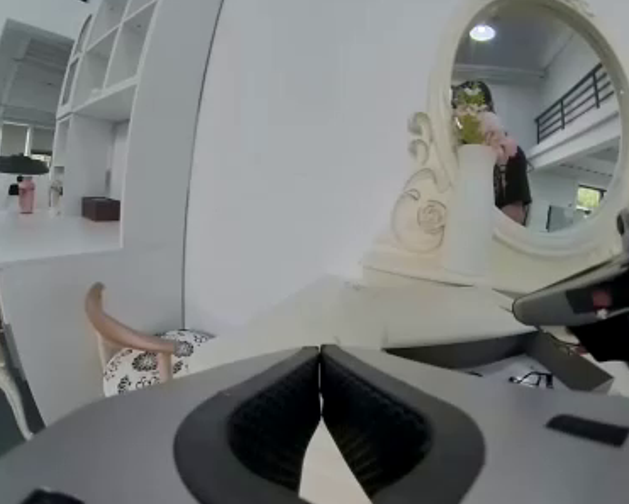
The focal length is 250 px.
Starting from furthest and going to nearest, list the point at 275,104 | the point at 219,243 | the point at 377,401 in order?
the point at 219,243, the point at 275,104, the point at 377,401

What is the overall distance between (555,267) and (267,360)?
616mm

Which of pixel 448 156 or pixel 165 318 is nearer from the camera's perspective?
pixel 448 156

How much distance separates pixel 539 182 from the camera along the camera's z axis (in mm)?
437

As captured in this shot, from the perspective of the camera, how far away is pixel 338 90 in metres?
0.578

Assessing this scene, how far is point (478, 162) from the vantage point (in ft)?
1.296

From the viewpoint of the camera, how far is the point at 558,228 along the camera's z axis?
43.0 centimetres

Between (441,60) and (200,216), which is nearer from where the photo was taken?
(441,60)

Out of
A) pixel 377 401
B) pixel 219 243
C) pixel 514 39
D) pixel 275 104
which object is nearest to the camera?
pixel 377 401

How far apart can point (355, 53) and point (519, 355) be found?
723mm

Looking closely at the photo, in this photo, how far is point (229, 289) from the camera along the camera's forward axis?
0.826m

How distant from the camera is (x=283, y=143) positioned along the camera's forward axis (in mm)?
667

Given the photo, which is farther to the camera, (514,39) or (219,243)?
(219,243)

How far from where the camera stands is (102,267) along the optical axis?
61.4 centimetres

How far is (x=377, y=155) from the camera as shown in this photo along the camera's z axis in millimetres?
560

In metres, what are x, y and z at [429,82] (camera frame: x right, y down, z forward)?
(0.257, -0.375, 0.467)

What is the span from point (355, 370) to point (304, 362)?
0.021 metres

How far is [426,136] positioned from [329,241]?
0.339m

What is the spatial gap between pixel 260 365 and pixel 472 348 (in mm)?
277

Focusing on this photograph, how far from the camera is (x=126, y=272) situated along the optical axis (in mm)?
691

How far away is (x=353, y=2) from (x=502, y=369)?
880 mm

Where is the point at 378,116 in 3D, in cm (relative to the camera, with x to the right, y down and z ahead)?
(15.2, -31.9, 54.3)

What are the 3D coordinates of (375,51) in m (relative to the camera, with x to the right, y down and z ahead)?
(0.151, -0.497, 0.518)
